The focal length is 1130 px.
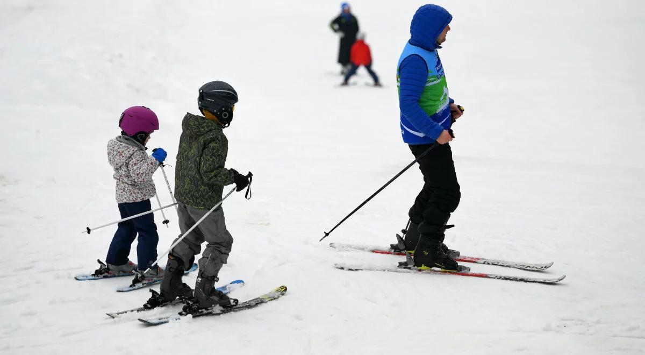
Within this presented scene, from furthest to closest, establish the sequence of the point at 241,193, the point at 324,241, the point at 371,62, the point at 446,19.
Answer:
the point at 371,62 > the point at 241,193 > the point at 324,241 > the point at 446,19

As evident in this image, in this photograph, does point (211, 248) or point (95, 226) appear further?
point (95, 226)

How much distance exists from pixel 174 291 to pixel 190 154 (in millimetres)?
1139

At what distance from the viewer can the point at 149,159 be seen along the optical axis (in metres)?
8.90

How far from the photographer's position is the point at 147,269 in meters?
9.41

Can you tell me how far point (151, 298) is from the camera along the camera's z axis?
326 inches

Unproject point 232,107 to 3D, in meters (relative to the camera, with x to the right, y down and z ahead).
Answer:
(-0.64, -0.49, 8.04)

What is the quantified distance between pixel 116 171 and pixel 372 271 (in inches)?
94.1

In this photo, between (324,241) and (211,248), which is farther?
(324,241)

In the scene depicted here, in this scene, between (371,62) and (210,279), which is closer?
(210,279)

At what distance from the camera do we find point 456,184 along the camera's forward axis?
959 cm

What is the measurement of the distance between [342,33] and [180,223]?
2521 centimetres

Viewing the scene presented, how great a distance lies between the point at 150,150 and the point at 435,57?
942cm

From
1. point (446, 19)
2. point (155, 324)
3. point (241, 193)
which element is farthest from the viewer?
point (241, 193)

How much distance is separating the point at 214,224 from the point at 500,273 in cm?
304

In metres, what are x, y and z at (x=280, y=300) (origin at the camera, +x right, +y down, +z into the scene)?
(-0.32, 0.95, 8.78)

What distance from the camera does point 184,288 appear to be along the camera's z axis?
8.51m

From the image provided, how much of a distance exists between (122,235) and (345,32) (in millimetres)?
24087

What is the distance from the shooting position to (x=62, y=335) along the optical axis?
294 inches

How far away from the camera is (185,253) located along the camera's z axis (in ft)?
27.4

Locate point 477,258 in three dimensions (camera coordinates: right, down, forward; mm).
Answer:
(1441, 759, 10578)

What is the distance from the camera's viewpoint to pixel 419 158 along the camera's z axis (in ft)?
31.4

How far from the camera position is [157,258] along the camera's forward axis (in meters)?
10.2
